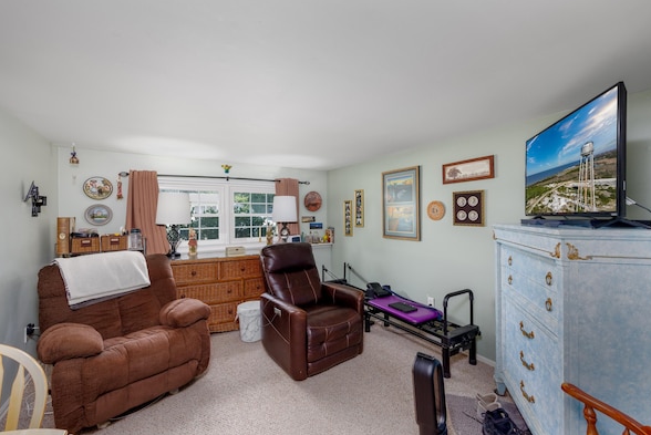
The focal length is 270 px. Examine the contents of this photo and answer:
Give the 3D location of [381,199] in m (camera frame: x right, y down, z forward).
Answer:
(0.79, -0.26, 3.81)

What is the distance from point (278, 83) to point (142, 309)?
7.48ft

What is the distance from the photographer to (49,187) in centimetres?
292

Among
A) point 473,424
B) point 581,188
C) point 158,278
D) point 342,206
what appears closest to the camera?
point 581,188

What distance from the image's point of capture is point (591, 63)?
1432 millimetres

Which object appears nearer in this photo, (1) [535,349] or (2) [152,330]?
(1) [535,349]

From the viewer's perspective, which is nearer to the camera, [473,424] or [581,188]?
[581,188]

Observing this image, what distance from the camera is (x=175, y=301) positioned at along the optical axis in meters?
2.51

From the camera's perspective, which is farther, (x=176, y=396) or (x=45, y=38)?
(x=176, y=396)

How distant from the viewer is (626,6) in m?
1.02

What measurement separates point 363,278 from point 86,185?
3810 millimetres

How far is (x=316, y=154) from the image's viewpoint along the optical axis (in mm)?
3600

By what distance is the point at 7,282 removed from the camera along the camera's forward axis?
2075 mm

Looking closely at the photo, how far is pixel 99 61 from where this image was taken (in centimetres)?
141

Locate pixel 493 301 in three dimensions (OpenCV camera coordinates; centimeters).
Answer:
(158, 79, 254)

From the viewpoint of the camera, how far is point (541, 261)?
147 centimetres

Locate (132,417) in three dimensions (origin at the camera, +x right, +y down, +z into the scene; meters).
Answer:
(-1.38, 1.43, 1.96)

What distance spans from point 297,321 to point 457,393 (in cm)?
141

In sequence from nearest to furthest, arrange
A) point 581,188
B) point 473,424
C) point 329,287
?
point 581,188 < point 473,424 < point 329,287

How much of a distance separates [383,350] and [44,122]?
150 inches

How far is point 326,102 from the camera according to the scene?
193cm

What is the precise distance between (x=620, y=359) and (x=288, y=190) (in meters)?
3.86

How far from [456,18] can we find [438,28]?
0.08 meters
